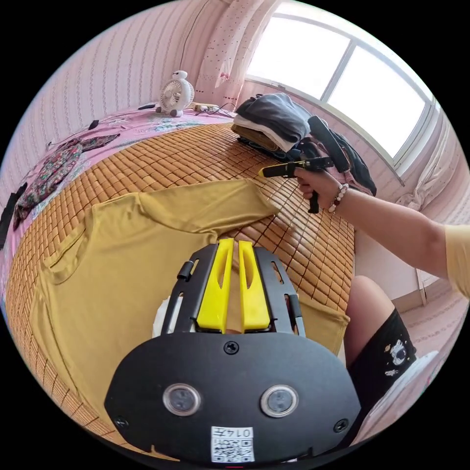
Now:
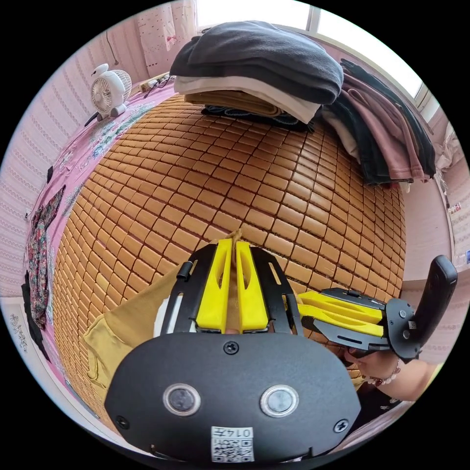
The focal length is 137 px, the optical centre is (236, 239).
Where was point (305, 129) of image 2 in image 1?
[287, 161]
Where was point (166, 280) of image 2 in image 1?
[208, 187]
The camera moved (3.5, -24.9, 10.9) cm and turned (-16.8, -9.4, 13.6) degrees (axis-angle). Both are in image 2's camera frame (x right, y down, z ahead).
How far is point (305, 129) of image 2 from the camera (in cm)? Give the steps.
In image 1: (287, 161)
Lens distortion: too large to triangulate
Depth by eye ≈ 23.7 cm
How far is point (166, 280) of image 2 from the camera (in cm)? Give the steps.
In image 1: (208, 187)
Lens distortion: too large to triangulate
Depth by eye ≈ 16.3 cm
